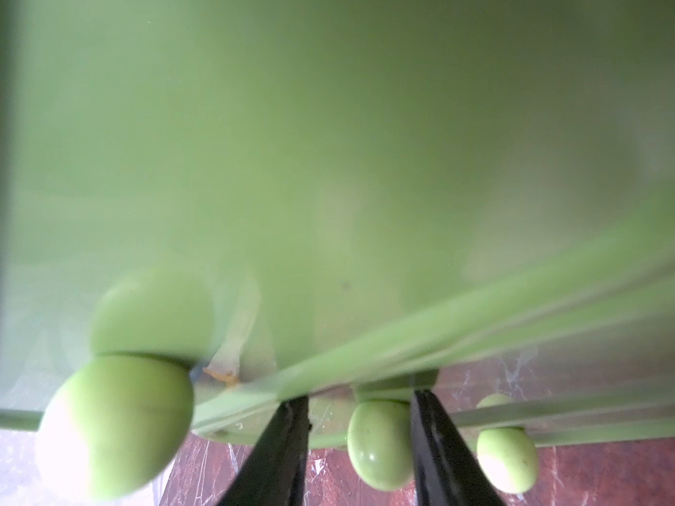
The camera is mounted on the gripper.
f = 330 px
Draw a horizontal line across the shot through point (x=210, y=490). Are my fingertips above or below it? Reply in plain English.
In the shot, the fingertips are above point (x=210, y=490).
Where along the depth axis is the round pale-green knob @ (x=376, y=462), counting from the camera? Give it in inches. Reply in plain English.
Its depth is about 3.7 in.
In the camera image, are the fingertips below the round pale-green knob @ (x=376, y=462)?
No.
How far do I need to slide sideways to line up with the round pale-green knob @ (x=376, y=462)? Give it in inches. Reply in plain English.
About 0.2 in to the right, I think.
